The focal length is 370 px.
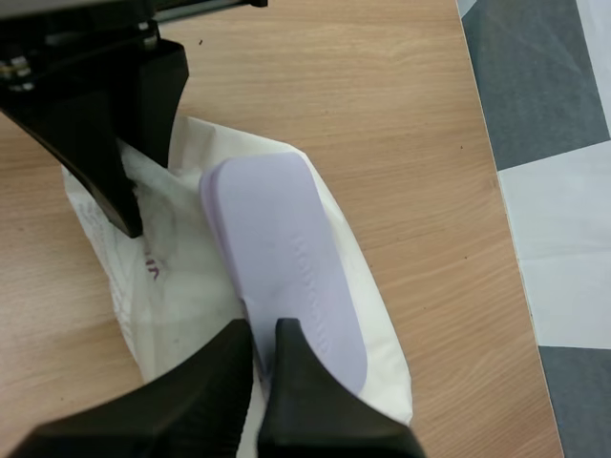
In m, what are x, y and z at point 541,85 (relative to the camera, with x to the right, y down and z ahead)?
(0.181, -0.114, 0.283)

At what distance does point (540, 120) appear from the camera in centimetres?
28.8

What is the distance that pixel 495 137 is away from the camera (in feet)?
1.032

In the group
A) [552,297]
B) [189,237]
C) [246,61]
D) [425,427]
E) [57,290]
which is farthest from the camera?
[552,297]

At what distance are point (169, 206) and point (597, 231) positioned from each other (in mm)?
302

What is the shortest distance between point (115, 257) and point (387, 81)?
0.727 ft

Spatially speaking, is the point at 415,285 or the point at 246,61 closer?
the point at 246,61

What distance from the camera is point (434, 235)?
0.281 meters

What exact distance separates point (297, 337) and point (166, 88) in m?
0.096

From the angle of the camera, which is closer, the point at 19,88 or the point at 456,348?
the point at 19,88

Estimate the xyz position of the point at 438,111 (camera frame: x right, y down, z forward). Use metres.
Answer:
(0.105, -0.098, 0.296)

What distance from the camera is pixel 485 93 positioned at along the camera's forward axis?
12.41 inches

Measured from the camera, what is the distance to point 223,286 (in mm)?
128

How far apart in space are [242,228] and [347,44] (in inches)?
7.94

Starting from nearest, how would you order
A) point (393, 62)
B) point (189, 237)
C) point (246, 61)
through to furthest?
point (189, 237)
point (246, 61)
point (393, 62)

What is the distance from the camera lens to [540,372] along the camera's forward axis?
1.038 ft

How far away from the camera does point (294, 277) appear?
13.2 centimetres

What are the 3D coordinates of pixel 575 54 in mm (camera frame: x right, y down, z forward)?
(193, -128, 264)

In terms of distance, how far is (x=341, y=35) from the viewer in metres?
0.263

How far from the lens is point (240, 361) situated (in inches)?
3.87

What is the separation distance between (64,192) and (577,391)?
0.394m

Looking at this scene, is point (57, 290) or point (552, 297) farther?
point (552, 297)
